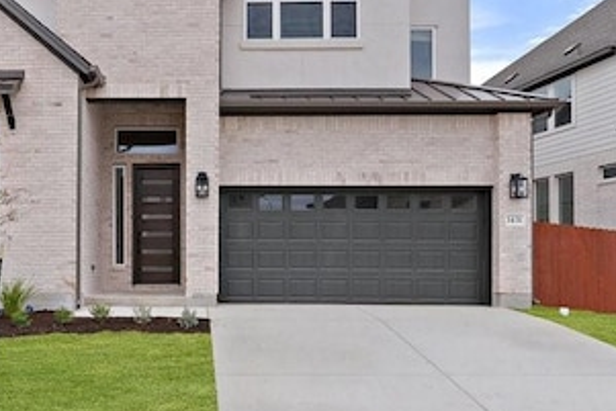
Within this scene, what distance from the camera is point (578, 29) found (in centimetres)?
2531

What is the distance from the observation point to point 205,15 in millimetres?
12695

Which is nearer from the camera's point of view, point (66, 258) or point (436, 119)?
point (66, 258)

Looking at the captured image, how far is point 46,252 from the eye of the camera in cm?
1107

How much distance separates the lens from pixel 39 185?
36.5ft

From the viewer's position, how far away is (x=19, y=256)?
11.0m

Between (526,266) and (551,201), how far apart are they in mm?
11311

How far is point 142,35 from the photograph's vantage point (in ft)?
40.9

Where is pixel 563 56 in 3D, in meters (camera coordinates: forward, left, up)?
(23.67, -8.17, 4.88)

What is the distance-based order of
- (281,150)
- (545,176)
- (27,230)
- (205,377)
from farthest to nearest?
(545,176) → (281,150) → (27,230) → (205,377)

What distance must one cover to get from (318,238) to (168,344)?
195 inches

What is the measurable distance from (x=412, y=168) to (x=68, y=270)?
7.00 m

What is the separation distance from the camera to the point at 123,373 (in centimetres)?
742

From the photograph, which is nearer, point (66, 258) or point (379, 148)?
point (66, 258)

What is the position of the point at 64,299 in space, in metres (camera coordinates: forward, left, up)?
(11.08, 4.42, -1.70)

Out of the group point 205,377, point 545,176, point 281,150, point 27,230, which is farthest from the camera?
point 545,176

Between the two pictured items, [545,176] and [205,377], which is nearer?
[205,377]

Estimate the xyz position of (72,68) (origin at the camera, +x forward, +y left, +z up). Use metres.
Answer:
(11.41, 4.32, 2.54)

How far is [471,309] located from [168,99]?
7.10 meters

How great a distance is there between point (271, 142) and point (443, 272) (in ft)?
14.2

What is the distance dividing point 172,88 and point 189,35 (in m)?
1.09

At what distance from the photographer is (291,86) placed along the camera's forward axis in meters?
14.7

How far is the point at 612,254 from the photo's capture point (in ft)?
47.4
